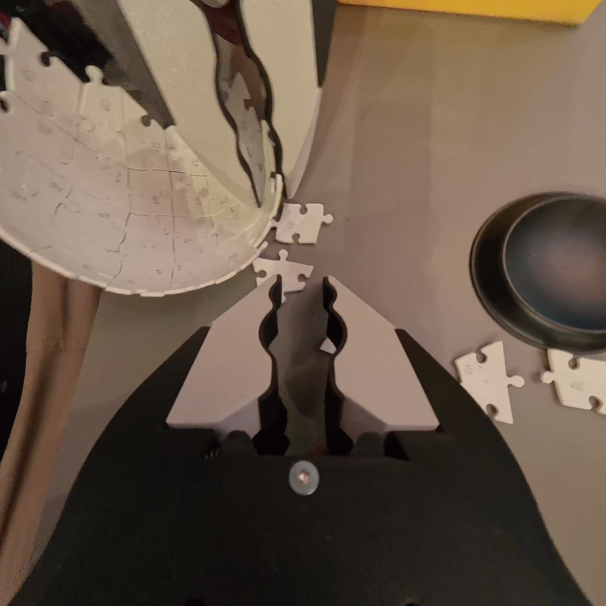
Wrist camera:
Q1. What's the front-to-back distance from the spot at pixel <249, 383> to the spot at pixel <549, 199>, relative to the camera?
1: 12.6cm
2: 6.0cm
A1. 2

Q2. Which has the larger depth value, the spot at pixel <53, 304> or the spot at pixel <296, 282>?
1: the spot at pixel <53, 304>
2: the spot at pixel <296, 282>
A2. 1

Q3. Distance of the spot at pixel <296, 282> relative to the spot at pixel <427, 139>?
1: 12.4cm
2: 23.3cm
3: 6.6cm
4: 3.5cm
A3. 1

Q4. I'd like the distance from the camera to the spot at pixel <151, 363>.
1: 16.2cm
2: 10.7cm
A4. 1

Q5. What distance is the spot at pixel <427, 139> from the camera at?
1: 7.5cm
2: 16.3cm
3: 11.1cm
A5. 2

Q6. Give the depth of the spot at pixel <215, 246> relative to the camera.
1: 16.1cm
2: 23.1cm
3: 11.2cm
A6. 1

Q7. Between the spot at pixel <249, 383> and the spot at pixel <549, 199>, what's the distance?
1: 6.8cm
2: 10.9cm
3: 17.5cm
A7. 3

